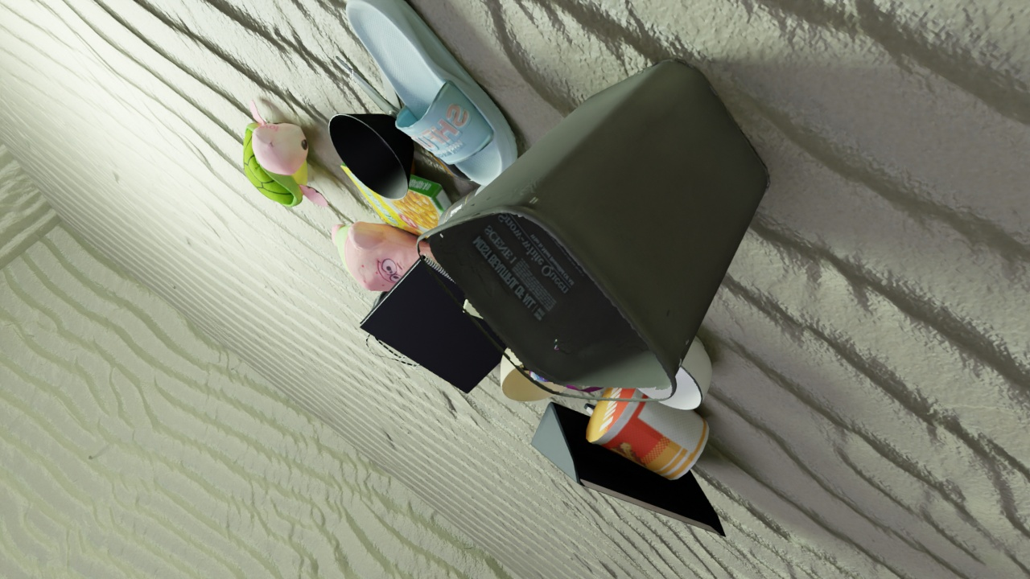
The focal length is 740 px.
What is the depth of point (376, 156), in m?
0.865
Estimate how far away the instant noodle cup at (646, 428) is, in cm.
98.6
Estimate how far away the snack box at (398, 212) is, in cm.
100.8
